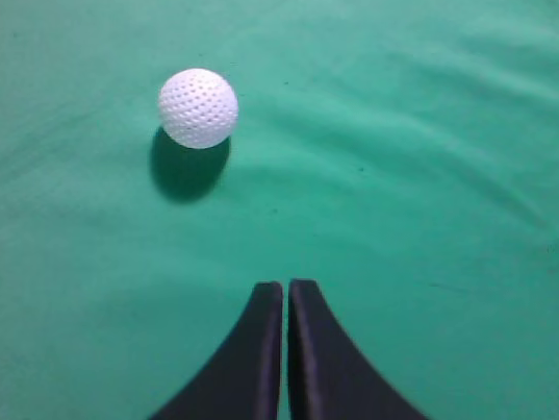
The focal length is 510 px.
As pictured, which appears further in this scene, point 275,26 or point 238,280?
point 275,26

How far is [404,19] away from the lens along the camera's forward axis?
0.29m

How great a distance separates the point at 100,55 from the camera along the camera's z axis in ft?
0.91

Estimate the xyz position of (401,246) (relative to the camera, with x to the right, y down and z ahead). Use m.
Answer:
(0.064, 0.019, 0.272)

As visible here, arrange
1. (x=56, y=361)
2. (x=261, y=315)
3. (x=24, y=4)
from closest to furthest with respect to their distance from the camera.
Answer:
(x=261, y=315) < (x=56, y=361) < (x=24, y=4)

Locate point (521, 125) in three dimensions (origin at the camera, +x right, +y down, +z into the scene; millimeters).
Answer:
(135, -47, 287)

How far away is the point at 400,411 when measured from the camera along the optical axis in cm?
7.2

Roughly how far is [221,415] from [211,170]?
0.21 meters

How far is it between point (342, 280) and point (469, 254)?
0.07 m

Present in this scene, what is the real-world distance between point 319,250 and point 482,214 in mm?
91

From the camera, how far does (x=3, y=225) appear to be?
26.2 centimetres

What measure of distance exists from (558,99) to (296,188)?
159 mm

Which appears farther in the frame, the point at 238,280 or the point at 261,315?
the point at 238,280

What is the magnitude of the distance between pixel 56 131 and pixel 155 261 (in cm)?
8.6

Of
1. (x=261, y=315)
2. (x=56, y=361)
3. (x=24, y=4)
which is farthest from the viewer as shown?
(x=24, y=4)

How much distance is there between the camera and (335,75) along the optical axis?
0.28m

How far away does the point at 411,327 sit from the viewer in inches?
10.49

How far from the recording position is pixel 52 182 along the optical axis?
0.27m

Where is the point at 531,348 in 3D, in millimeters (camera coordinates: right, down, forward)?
(129, 71, 268)

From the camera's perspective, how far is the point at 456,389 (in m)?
0.26

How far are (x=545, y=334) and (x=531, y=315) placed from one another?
0.038 ft

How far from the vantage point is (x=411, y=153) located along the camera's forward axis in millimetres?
280
